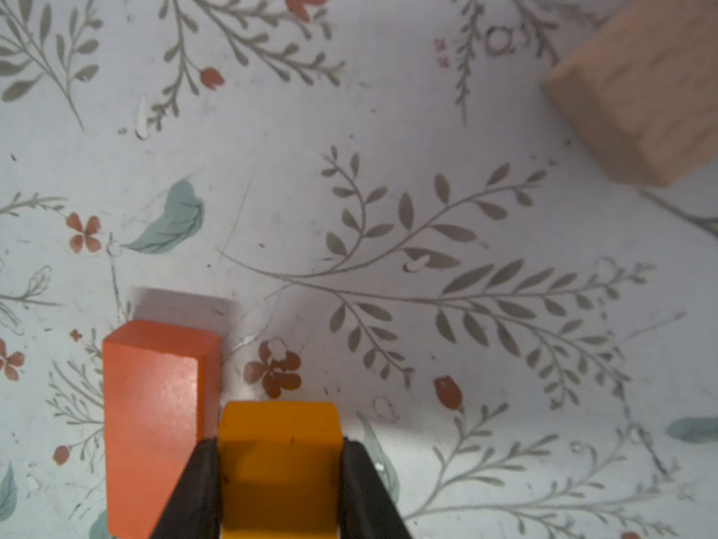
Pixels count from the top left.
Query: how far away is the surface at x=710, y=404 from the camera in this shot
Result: about 11.3 centimeters
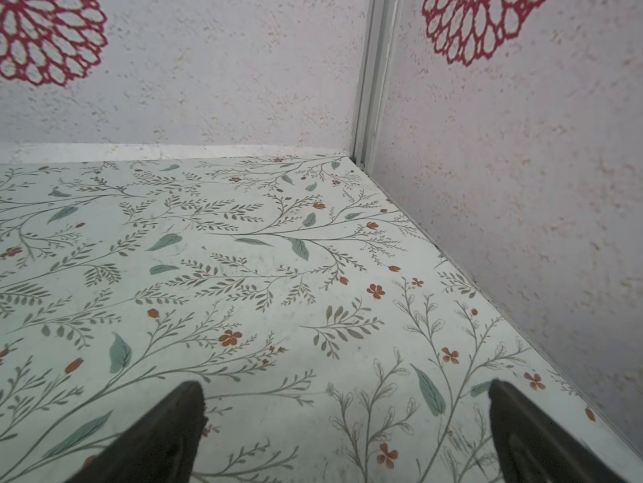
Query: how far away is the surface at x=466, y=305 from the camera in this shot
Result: about 26.8 centimeters
